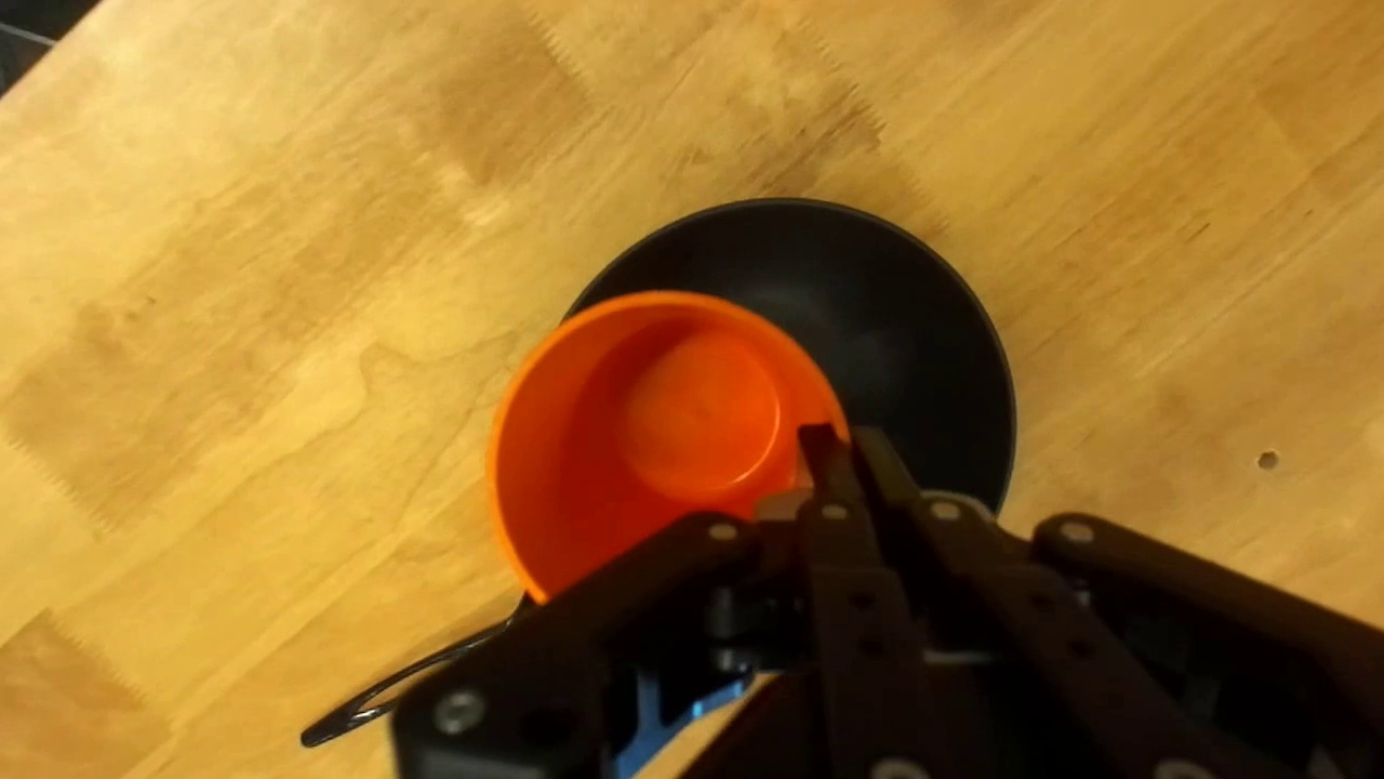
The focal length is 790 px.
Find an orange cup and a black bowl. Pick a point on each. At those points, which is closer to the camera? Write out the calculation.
Orange cup: pixel (661, 398), depth ≈ 23.0 cm
Black bowl: pixel (804, 261), depth ≈ 30.3 cm
Compare the depths: 23.0 < 30.3
Answer: orange cup
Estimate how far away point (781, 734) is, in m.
0.085
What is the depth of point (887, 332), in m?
0.314
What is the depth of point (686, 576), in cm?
10.9
